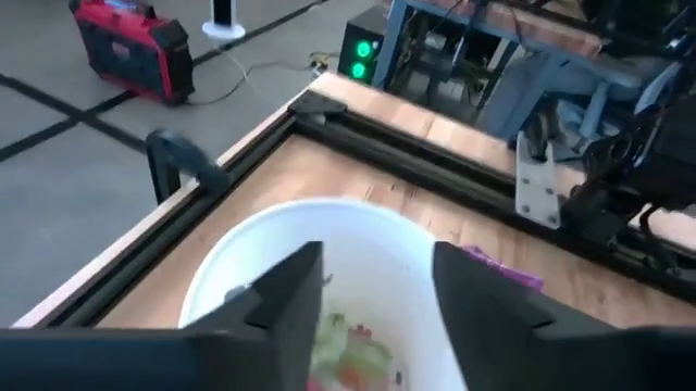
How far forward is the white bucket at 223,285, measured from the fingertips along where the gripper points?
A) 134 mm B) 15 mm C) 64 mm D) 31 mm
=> C) 64 mm
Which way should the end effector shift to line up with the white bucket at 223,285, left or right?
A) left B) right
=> A) left
